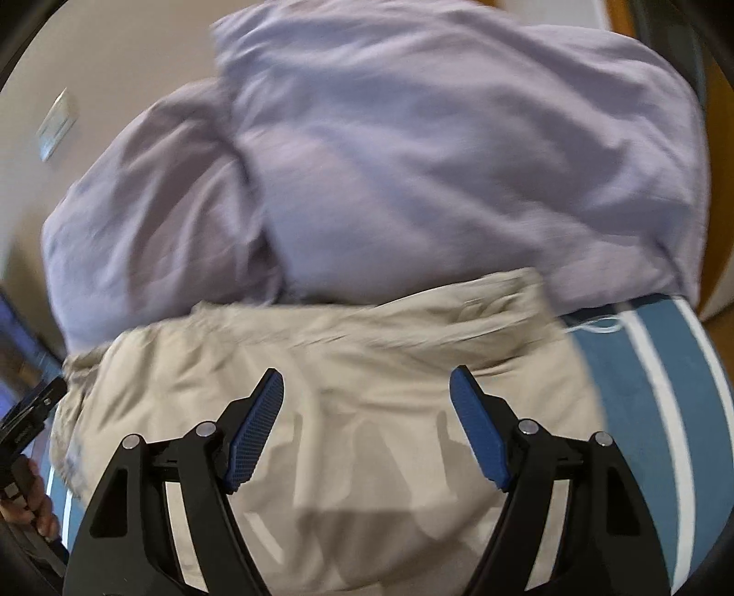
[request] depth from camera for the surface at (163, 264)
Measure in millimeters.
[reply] I'd say 267 millimeters.
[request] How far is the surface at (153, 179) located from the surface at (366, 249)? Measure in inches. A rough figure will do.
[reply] Around 10 inches.
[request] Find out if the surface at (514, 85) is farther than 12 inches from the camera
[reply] no
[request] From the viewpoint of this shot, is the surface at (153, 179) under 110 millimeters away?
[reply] no
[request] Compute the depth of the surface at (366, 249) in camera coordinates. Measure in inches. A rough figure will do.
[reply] Close to 9 inches.
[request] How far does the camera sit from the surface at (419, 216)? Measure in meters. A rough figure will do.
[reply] About 0.20 meters from the camera.
